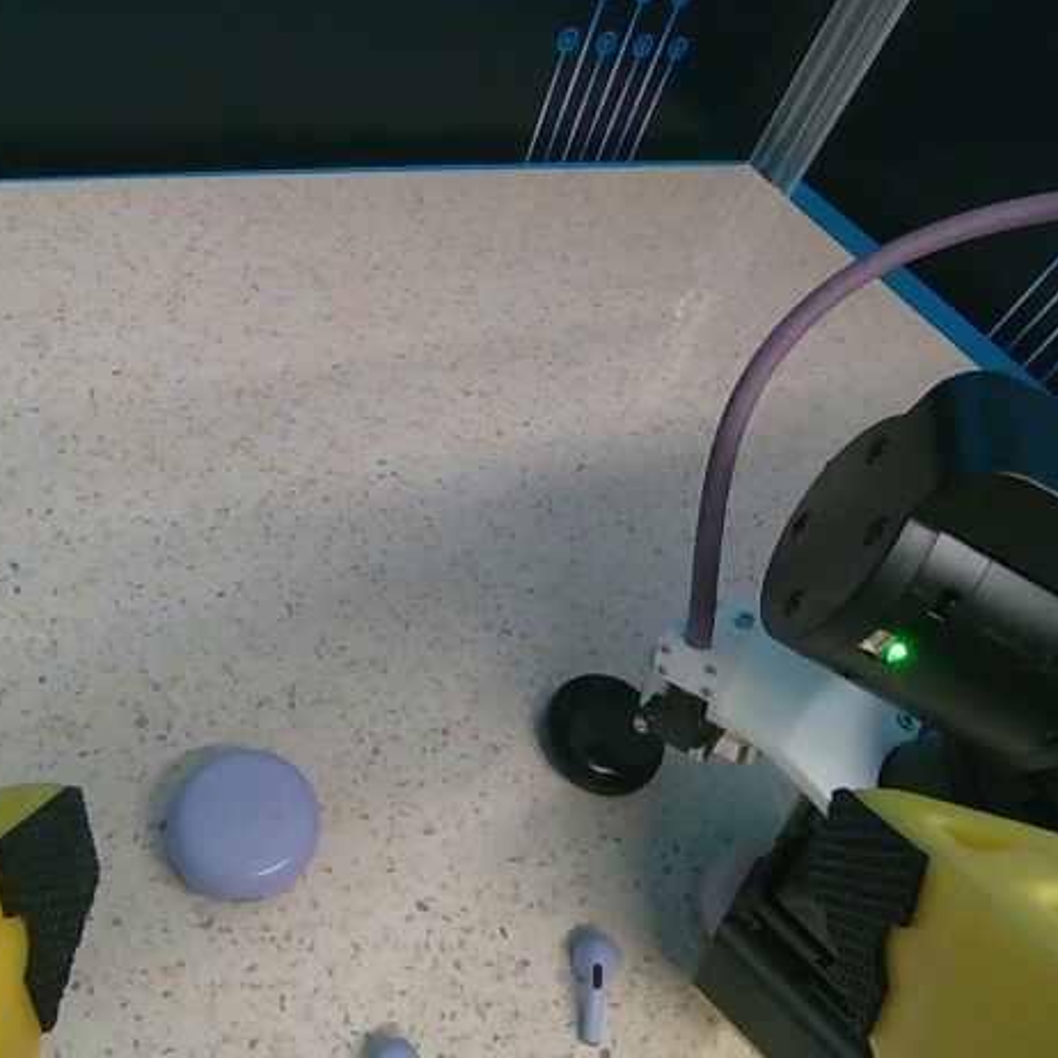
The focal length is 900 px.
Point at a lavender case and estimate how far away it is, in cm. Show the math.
Location: (241, 823)
Opposite edges: (161, 824), (319, 824)
Span in the image = 319 - 161 = 158 px
Actual span: about 5.1 cm
Depth = focal length * actual span / span in the image = 900 * 5.1 / 158 = 29.1 cm
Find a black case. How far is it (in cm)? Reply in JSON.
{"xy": [603, 733], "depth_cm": 34.6}
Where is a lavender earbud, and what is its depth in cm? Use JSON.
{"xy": [591, 985], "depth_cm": 29.0}
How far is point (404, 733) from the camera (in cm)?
34.4
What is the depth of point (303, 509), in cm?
40.4
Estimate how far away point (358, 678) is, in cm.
35.5
